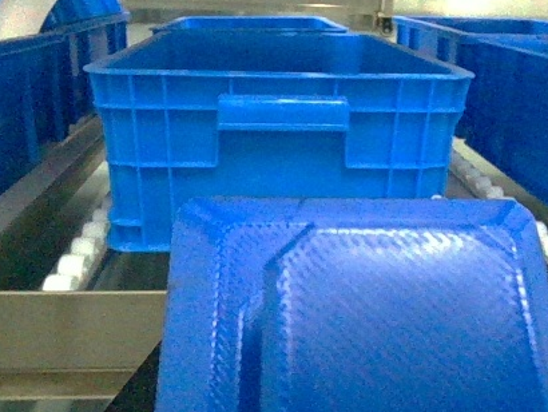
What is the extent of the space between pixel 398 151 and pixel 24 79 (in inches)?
18.62

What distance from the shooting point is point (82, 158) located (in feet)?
2.306

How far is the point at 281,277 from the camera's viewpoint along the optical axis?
6.2 centimetres

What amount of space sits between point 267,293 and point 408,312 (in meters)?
0.016

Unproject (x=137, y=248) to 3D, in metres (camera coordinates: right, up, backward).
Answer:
(-0.120, -0.037, -0.478)

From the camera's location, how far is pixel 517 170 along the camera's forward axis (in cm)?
67.2

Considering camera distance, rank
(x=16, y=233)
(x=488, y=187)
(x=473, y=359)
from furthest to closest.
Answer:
(x=488, y=187), (x=16, y=233), (x=473, y=359)

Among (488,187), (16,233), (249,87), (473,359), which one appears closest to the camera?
(473,359)

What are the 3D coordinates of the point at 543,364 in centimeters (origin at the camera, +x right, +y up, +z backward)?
(3.1, -1.8, -6.1)

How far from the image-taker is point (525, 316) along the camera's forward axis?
0.205 feet

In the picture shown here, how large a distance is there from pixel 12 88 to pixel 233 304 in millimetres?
658

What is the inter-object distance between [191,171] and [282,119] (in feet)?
0.296

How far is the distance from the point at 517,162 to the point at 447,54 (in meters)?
0.290

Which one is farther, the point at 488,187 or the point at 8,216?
the point at 488,187

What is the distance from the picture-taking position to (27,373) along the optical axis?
0.424m

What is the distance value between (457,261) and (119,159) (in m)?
0.416

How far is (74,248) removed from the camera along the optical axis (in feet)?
1.677

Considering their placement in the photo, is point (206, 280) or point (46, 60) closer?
point (206, 280)

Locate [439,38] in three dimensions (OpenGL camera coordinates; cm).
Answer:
(28.5, 29.1, -92.5)

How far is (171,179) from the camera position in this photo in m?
0.454

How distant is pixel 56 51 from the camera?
2.650ft

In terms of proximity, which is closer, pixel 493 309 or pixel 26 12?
pixel 493 309

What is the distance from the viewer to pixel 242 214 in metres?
0.067
